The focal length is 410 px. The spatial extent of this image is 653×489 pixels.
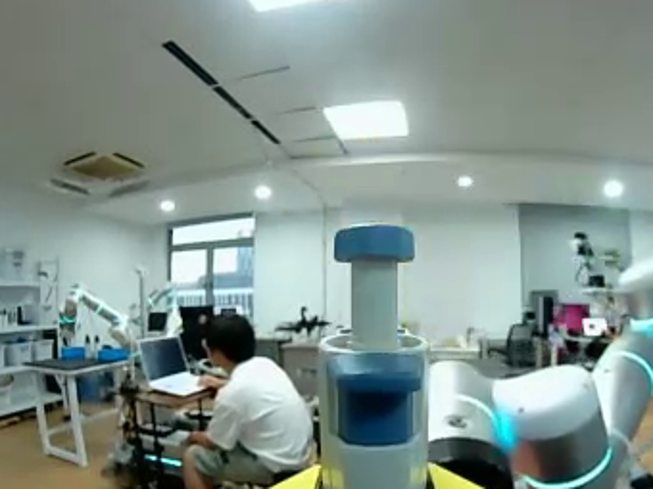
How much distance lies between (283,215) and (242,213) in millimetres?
612

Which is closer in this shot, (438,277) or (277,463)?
(277,463)

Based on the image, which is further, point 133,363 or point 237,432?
point 133,363

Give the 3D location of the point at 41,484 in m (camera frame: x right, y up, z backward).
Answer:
(-2.009, -1.464, -1.894)

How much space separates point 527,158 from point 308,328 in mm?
2968

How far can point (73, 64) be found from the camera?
1.979 m

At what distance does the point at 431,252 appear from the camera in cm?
523.1

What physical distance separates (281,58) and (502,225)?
3.901 metres

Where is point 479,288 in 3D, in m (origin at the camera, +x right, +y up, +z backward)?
(1.980, -0.542, -5.027)

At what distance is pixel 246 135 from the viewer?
3.471m

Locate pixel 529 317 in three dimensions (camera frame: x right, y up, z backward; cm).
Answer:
(263.4, -89.1, -479.2)

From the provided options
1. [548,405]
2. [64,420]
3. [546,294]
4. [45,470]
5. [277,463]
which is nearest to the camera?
[548,405]

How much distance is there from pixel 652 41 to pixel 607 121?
1.199 meters

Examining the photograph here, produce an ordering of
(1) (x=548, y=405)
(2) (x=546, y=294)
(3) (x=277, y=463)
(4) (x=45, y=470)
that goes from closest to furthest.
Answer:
(1) (x=548, y=405) → (3) (x=277, y=463) → (4) (x=45, y=470) → (2) (x=546, y=294)

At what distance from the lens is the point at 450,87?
2622mm

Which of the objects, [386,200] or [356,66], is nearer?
[356,66]

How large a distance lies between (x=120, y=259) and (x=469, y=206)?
4.940m

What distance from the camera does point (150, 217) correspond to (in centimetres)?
567.6

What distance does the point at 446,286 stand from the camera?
5.114 metres

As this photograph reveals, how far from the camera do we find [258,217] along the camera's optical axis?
19.374 ft

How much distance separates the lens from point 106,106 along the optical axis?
2590 millimetres

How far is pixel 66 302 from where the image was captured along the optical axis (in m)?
2.299

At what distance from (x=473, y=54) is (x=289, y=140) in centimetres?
190.2
